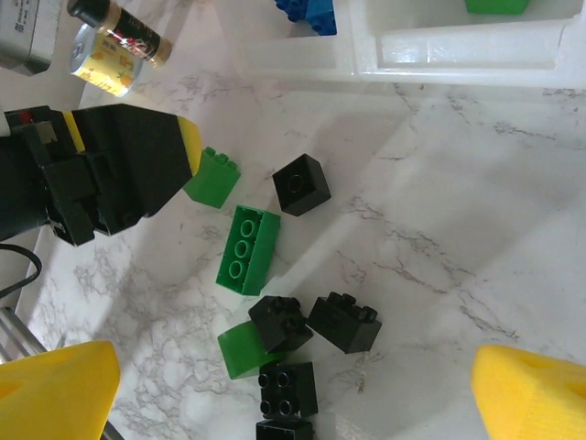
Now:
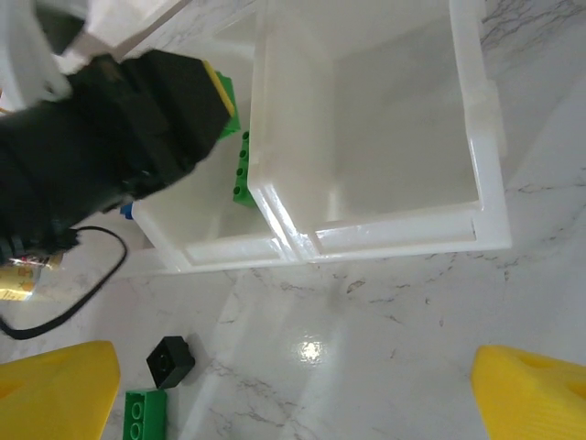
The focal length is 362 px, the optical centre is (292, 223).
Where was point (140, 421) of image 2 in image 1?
[250, 239]
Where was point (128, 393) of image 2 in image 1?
[240, 208]
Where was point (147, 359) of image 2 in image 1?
[274, 175]
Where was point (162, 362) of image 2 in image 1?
[294, 183]
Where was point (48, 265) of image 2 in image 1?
[152, 59]
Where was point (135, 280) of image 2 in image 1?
[261, 90]
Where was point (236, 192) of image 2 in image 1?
out of view
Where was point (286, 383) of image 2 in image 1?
[465, 246]
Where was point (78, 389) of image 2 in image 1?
on the gripper
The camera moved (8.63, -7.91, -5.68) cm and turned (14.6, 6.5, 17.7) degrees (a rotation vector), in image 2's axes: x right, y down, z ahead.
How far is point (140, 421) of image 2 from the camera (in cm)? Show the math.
Same point in image 1: (250, 239)
Lens distortion: small
Corrected for the turn = (250, 239) rotated by (-14.6, -6.5, -17.7) degrees = (227, 354)
Parallax in x = 227 - 140 = 87 px
Pixels from centre = 227 - 292 = -65 px
Depth = (focal length * move right - pixels from centre * move ahead) / parallax = (362 * 8.63 - (-65) * (-5.68)) / 87 = (3124.06 - 369.2) / 87 = 2754.86 / 87 = 31.7 cm
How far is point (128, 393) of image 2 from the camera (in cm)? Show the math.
Same point in image 1: (240, 208)
Lens distortion: small
Corrected for the turn = (240, 208) rotated by (-14.6, -6.5, -17.7) degrees = (208, 325)
Parallax in x = 208 - 128 = 80 px
Pixels from centre = 208 - 292 = -84 px
Depth = (focal length * move right - pixels from centre * move ahead) / parallax = (362 * 8.63 - (-84) * (-5.68)) / 80 = (3124.06 - 477.12) / 80 = 2646.94 / 80 = 33.1 cm
